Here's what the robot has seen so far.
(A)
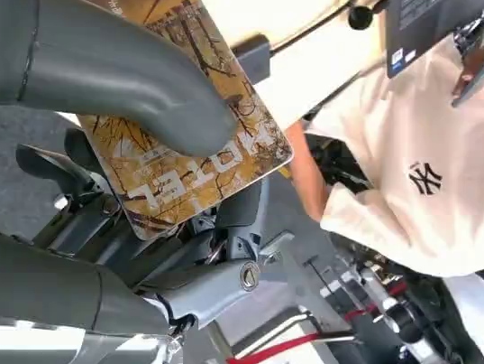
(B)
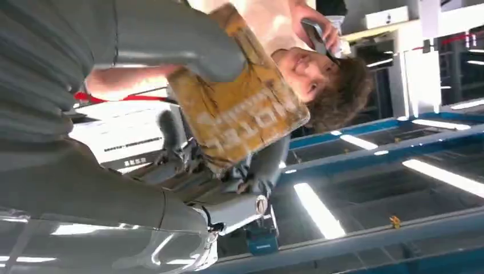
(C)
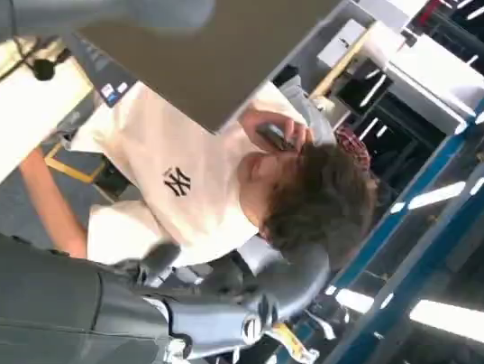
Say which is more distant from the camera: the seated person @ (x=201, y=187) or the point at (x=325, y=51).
the point at (x=325, y=51)
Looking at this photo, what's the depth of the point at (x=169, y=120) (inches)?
roughly 35.1 inches
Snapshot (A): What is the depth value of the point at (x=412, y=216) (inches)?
roughly 31.6 inches
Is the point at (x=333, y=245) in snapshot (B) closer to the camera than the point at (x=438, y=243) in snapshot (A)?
no
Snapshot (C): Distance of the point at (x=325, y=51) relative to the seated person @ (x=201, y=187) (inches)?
roughly 99.8 inches
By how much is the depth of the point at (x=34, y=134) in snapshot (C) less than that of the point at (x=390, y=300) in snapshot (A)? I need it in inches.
45.9 inches
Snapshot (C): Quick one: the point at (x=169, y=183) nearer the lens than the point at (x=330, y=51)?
yes
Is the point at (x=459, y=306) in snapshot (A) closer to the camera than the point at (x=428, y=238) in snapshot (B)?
yes
